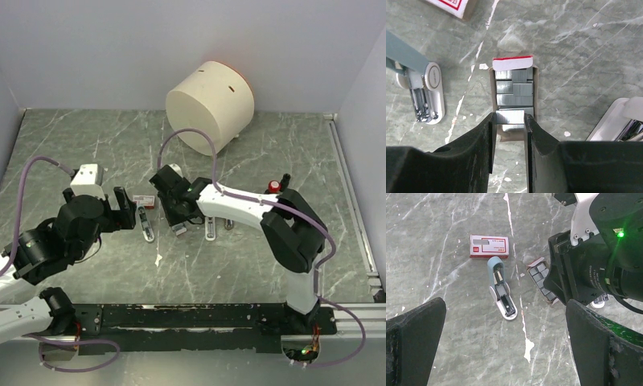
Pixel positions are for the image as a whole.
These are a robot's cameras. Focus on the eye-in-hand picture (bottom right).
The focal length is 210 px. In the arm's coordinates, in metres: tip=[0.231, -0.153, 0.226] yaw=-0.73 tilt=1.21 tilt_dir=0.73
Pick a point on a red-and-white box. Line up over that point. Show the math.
Red-and-white box: pixel (489, 246)
Going straight down, the gripper lands at: (472, 327)
Error right in the picture ≈ 0.018 m
Error up in the picture ≈ 0.138 m
Picture right, in the arm's axes = (cos(yaw), sin(yaw)) = (cos(-0.73), sin(-0.73)) = (0.745, -0.667)
Picture up, in the arm's axes = (-sin(yaw), cos(yaw)) = (0.667, 0.745)
Move = error right × picture right + error up × picture up = 0.018 × (0.745, -0.667) + 0.138 × (0.667, 0.745) = (0.105, 0.091) m
Target = tip + move = (0.231, -0.153) + (0.105, 0.091) = (0.336, -0.062) m
Distance to move = √(0.105² + 0.091²) = 0.139 m
Already lined up (within 0.02 m)? 0.139 ≥ 0.02, so no
